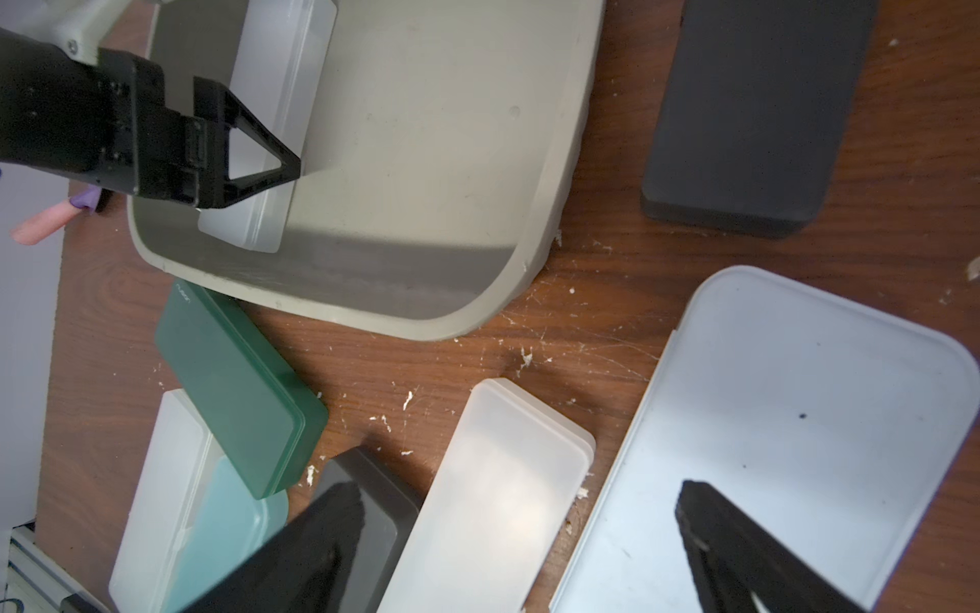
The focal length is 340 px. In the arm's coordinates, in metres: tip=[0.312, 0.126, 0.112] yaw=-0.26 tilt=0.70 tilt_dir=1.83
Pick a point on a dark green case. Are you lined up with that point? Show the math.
Dark green case: pixel (263, 414)
Going straight down, the gripper lands at: (564, 444)
Error right in the picture ≈ -0.216 m
Error up in the picture ≈ -0.002 m
Picture right, in the arm's axes = (cos(yaw), sin(yaw)) = (cos(-0.26), sin(-0.26)) = (0.966, -0.257)
Picture up, in the arm's axes = (-sin(yaw), cos(yaw)) = (0.257, 0.966)
Move = error right * picture right + error up * picture up = -0.216 * (0.966, -0.257) + (-0.002) * (0.257, 0.966) = (-0.209, 0.054) m
Goal = tip + move = (0.312, 0.126) + (-0.209, 0.054) = (0.103, 0.180) m
Length of the move = sqrt((-0.209)^2 + 0.054^2) = 0.216 m
Lined up (within 0.02 m)? 0.216 >= 0.02, so no
